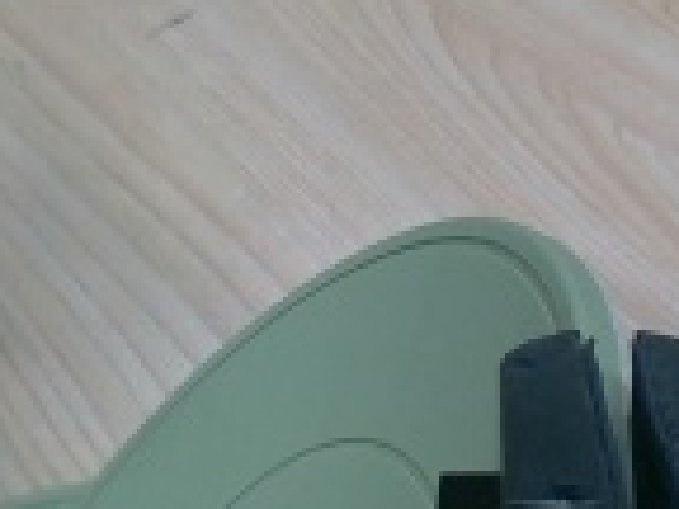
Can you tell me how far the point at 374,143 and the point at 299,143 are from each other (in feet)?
0.075

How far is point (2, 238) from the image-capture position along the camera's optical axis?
310mm

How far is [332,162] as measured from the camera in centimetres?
30.0

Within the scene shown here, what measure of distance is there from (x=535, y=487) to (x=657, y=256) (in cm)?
18.5

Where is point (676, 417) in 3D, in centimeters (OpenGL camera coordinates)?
(2.9, -1.4, -8.6)

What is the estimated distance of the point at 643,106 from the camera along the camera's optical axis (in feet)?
0.946

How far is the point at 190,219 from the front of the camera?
29.8 centimetres

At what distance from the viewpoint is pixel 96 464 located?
0.814 ft

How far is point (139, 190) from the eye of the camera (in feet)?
1.022

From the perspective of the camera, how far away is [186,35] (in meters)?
0.359

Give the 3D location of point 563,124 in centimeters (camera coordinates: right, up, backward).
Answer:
(6.4, 3.7, -29.0)

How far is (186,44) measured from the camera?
35.5 centimetres

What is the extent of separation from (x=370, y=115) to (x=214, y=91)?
0.054 meters

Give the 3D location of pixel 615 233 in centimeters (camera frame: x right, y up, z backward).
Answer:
(7.1, 0.6, -25.9)

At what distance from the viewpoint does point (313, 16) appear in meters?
0.351
